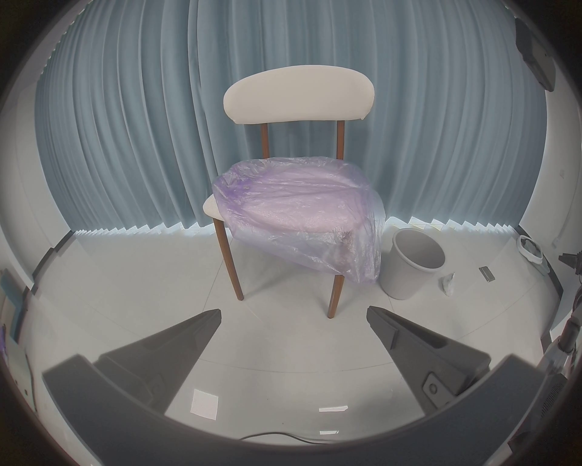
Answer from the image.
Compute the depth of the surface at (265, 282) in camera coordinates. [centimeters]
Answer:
In this image, the depth of the surface at (265, 282) is roughly 64.5 centimeters.
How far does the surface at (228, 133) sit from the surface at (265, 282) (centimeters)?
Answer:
As the crow flies, the surface at (265, 282) to the surface at (228, 133) is 70.8 centimeters.
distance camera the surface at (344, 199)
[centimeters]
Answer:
From the viewpoint of this photo, the surface at (344, 199) is 30.1 centimeters away.
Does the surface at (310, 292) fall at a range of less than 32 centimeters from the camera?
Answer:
No.
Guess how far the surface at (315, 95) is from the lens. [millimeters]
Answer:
The estimated depth of the surface at (315, 95) from the camera is 357 millimeters.
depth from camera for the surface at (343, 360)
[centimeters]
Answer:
The camera is separated from the surface at (343, 360) by 39.6 centimeters.
